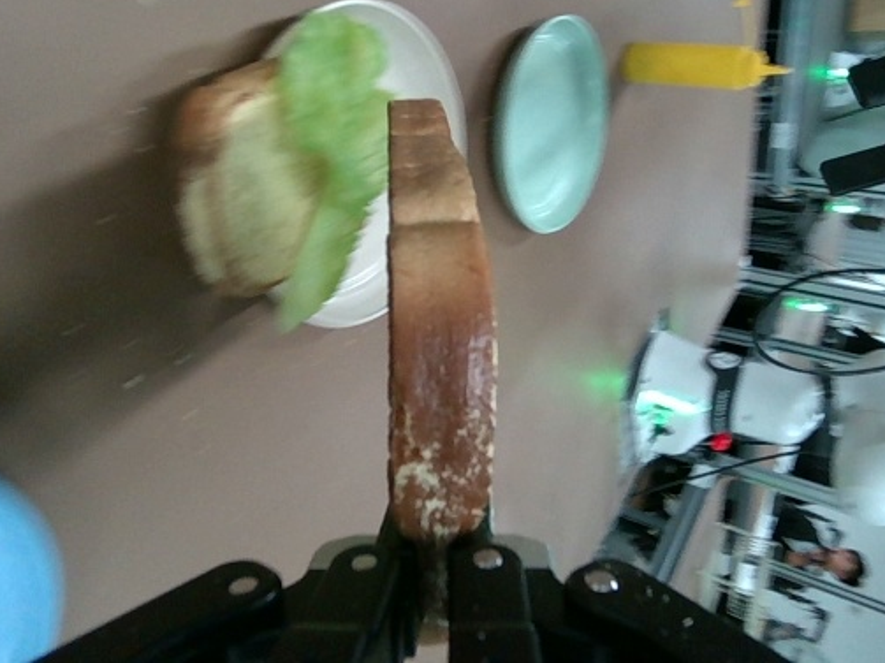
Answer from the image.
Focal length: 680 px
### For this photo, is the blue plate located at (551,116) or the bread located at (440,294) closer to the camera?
the bread

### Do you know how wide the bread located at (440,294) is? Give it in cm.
about 1.7 centimetres

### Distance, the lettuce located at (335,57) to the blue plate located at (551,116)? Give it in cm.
about 34.9 centimetres

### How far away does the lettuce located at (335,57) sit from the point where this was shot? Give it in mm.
about 347 millimetres

